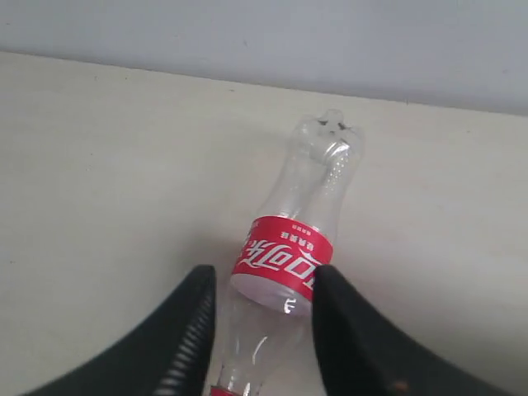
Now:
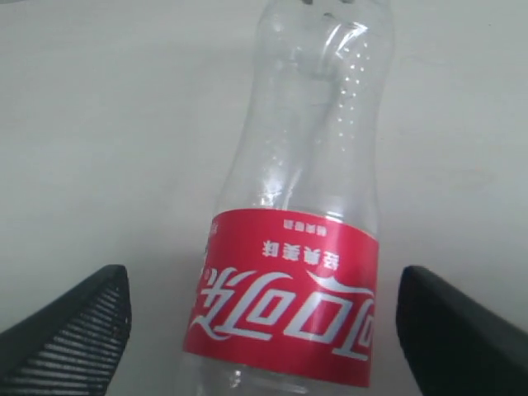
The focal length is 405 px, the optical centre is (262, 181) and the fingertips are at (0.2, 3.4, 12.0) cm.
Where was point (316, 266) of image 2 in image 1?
[303, 247]
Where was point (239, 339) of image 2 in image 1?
[264, 268]
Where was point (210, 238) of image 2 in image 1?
[253, 228]
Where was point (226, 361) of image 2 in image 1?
[257, 276]
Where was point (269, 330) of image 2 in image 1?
[278, 267]
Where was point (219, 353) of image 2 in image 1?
[254, 273]
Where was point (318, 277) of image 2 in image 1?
[303, 251]
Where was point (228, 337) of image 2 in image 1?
[259, 267]
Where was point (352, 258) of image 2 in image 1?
[319, 249]
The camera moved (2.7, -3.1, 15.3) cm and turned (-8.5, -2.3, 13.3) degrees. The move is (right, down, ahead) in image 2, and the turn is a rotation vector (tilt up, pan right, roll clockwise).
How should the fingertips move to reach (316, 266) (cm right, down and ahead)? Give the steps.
Match in image 1: (303, 247)
Lens distortion: small
Corrected for the turn = (303, 247) rotated by (8.5, 2.3, -13.3) degrees = (326, 174)
Disparity in y = 174 − 266 = -92 px
Pixels from centre = 174 − 181 = -7 px
Depth = (focal length × move down − pixels from centre × move ahead) / disparity = (405 × (-3.1) − (-7) × 15.3) / (-92) = (-1255.5 − (-107.1)) / (-92) = -1148.4 / (-92) = 12.5 cm
Right of the camera = (x − centre x) × depth / focal length = (316 − 262) × 12.5 / 405 = 1.7 cm
Down from the camera = (y − centre y) × depth / focal length = (266 − 181) × 12.5 / 405 = 2.6 cm
From the fingertips = (right, down, depth) − fingertips = (1.7, 2.6, 12.5) − (0.2, 3.4, 12.0) = (1.5, -0.8, 0.5) cm
Is that point where the fingertips would close? maybe
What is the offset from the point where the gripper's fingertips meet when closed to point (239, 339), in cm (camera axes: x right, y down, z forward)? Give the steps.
Match in image 1: (264, 268)
Lens distortion: small
Corrected for the turn = (264, 268) rotated by (8.5, 2.3, -13.3) degrees = (293, 203)
Disparity in y = 203 − 339 = -136 px
Pixels from centre = 203 − 181 = 22 px
Depth = (focal length × move down − pixels from centre × move ahead) / disparity = (405 × (-3.1) − 22 × 15.3) / (-136) = (-1255.5 − 336.6) / (-136) = -1592.1 / (-136) = 11.7 cm
Right of the camera = (x − centre x) × depth / focal length = (239 − 262) × 11.7 / 405 = -0.7 cm
Down from the camera = (y − centre y) × depth / focal length = (339 − 181) × 11.7 / 405 = 4.6 cm
From the fingertips = (right, down, depth) − fingertips = (-0.7, 4.6, 11.7) − (0.2, 3.4, 12.0) = (-0.9, 1.2, -0.3) cm
Is that point where the fingertips would close? maybe
